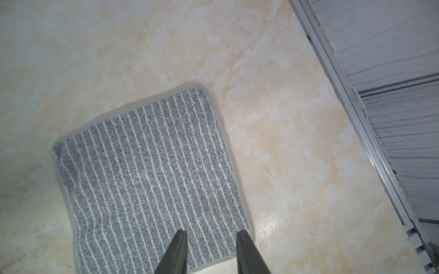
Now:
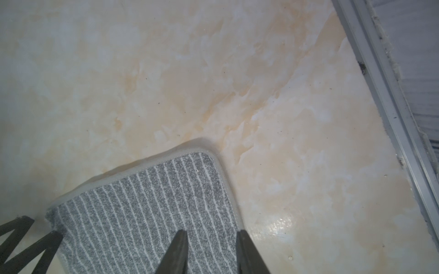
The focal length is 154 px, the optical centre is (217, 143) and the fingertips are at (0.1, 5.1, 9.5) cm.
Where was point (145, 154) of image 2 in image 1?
[151, 93]
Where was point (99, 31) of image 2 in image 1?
out of view
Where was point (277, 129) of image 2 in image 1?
[252, 73]
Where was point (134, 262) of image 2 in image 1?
[135, 188]
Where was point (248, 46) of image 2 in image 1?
[230, 15]
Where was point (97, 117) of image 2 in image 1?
[110, 63]
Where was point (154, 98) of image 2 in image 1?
[160, 49]
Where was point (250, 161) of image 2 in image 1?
[234, 97]
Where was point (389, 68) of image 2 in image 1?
[327, 44]
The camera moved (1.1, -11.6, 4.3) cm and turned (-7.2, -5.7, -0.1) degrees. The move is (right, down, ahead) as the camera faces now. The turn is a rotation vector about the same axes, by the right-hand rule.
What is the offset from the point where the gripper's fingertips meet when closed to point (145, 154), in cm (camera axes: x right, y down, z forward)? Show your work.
Same point in image 1: (151, 93)
Lens distortion: small
Corrected for the turn = (151, 93) rotated by (7.2, 5.7, 0.1) degrees = (166, 73)
Parallax in y = 73 - 154 = -81 px
Pixels from centre = 73 - 143 = -70 px
Depth = (focal length · move down - pixels from centre · move ahead) / parallax = (154 · (-11.6) - (-70) · 4.3) / (-81) = (-1786.4 - (-301)) / (-81) = -1485.4 / (-81) = 18.3 cm
Right of the camera = (x - centre x) · depth / focal length = (145 - 217) · 18.3 / 154 = -8.6 cm
Down from the camera = (y - centre y) · depth / focal length = (154 - 143) · 18.3 / 154 = 1.3 cm
Offset = (right, down, depth) - fingertips = (-8.6, 1.3, 18.3) - (0.1, 5.1, 9.5) = (-8.7, -3.8, 8.8) cm
Between the fingers? no
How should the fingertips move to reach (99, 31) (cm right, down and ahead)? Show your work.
Same point in image 1: out of view, so can't triangulate
Estimated depth ≈ 18.5 cm
Right of the camera ≈ -14.2 cm
Down from the camera ≈ -12.7 cm
Offset = (right, down, depth) - fingertips = (-14.2, -12.7, 18.5) - (0.1, 5.1, 9.5) = (-14.3, -17.8, 9.0) cm
Between the fingers? no
